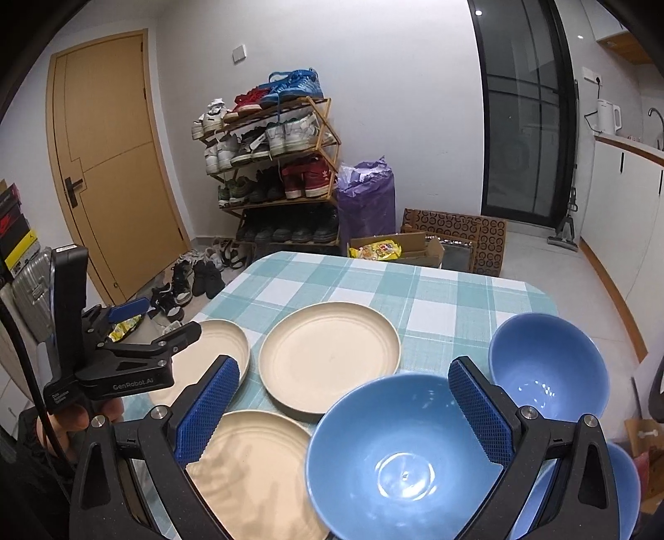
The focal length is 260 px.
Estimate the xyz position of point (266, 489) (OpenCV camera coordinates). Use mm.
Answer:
(-83, 215, 200)

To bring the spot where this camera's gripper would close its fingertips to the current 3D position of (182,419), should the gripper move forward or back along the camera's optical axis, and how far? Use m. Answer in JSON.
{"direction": "back", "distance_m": 0.068}

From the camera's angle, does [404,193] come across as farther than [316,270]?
Yes

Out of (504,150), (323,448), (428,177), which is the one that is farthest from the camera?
(504,150)

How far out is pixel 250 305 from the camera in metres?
0.476

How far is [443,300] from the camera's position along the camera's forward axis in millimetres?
422

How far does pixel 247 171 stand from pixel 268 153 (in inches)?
16.71

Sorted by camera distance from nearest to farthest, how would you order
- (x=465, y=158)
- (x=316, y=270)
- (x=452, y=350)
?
(x=452, y=350)
(x=316, y=270)
(x=465, y=158)

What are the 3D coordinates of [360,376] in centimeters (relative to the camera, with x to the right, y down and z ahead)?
(2.1, 11.7, 32.2)

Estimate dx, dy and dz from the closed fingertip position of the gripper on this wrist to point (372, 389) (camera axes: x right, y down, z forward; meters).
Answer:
(0.025, 0.055, 0.088)

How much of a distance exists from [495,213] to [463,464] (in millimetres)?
1799

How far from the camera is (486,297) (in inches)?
16.21

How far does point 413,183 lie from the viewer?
105.3 centimetres

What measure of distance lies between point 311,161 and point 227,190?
0.525 meters

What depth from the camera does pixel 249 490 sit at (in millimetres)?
197

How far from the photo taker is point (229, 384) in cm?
9.6

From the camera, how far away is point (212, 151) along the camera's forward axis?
0.988 metres

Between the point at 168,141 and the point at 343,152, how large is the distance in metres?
1.534

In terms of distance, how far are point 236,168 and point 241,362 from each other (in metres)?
1.042

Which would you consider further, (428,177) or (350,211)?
(428,177)

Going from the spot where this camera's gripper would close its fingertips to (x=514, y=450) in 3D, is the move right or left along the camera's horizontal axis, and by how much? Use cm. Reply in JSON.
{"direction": "right", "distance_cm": 5.1}

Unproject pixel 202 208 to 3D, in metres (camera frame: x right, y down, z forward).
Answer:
(-1.122, -0.626, 1.724)

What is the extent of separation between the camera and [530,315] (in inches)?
9.92

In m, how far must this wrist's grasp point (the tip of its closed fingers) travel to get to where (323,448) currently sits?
0.112

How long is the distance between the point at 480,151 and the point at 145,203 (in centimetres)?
216.4

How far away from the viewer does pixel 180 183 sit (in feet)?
5.395

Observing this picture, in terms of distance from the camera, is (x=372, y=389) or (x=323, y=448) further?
(x=372, y=389)
